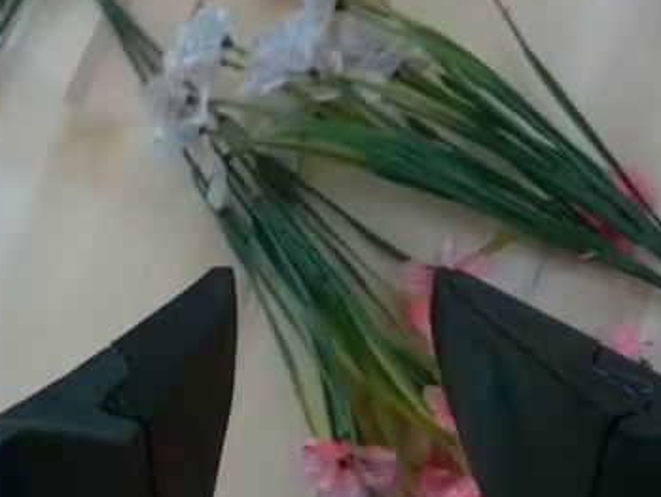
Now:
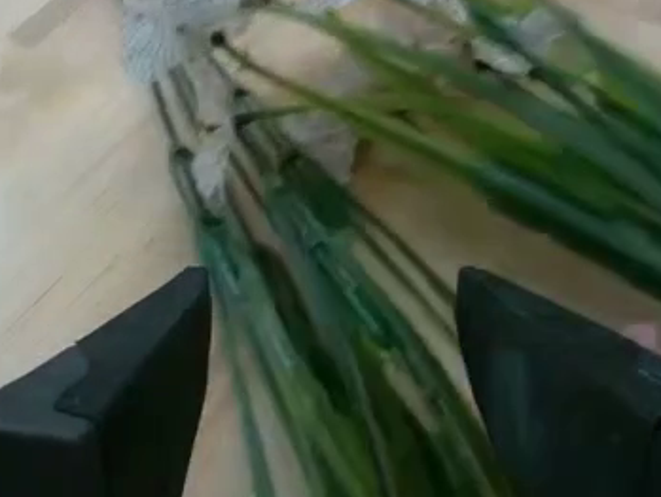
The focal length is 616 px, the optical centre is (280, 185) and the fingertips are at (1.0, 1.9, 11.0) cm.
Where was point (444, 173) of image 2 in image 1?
[349, 164]
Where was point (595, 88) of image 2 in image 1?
[437, 71]
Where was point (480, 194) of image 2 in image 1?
[370, 173]
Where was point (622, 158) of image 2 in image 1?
[449, 134]
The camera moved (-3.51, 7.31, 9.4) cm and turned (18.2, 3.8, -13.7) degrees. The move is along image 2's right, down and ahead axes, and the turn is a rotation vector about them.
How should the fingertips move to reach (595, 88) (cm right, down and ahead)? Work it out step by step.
In image 1: (437, 71)
Lens distortion: small
Corrected for the turn = (437, 71) rotated by (-18.2, -3.8, 13.7) degrees = (393, 302)
Disparity in y = 302 - 88 = 214 px
Pixels from centre = 302 - 185 = 117 px
Depth = (focal length * move down - pixels from centre * move ahead) / disparity = (616 * 7.31 - 117 * 9.4) / 214 = (4502.96 - 1099.8) / 214 = 3403.16 / 214 = 15.9 cm
Right of the camera = (x - centre x) * depth / focal length = (595 - 280) * 15.9 / 616 = 8.1 cm
Down from the camera = (y - centre y) * depth / focal length = (88 - 185) * 15.9 / 616 = -2.5 cm
From the fingertips = (right, down, depth) - fingertips = (8.1, -2.5, 15.9) - (1.0, 1.9, 11.0) = (7.1, -4.4, 4.9) cm
Would the fingertips close on that exact spot? no
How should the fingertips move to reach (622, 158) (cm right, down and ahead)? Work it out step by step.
In image 1: (449, 134)
Lens distortion: small
Corrected for the turn = (449, 134) rotated by (-18.2, -3.8, 13.7) degrees = (394, 368)
Disparity in x = 394 - 622 = -228 px
Pixels from centre = 394 - 280 = 114 px
Depth = (focal length * move right - pixels from centre * move ahead) / disparity = (616 * (-3.51) - 114 * 9.4) / (-228) = (-2162.16 - 1071.6) / (-228) = -3233.76 / (-228) = 14.2 cm
Right of the camera = (x - centre x) * depth / focal length = (622 - 280) * 14.2 / 616 = 7.9 cm
Down from the camera = (y - centre y) * depth / focal length = (158 - 185) * 14.2 / 616 = -0.6 cm
From the fingertips = (right, down, depth) - fingertips = (7.9, -0.6, 14.2) - (1.0, 1.9, 11.0) = (6.9, -2.5, 3.2) cm
Would the fingertips close on that exact spot? no
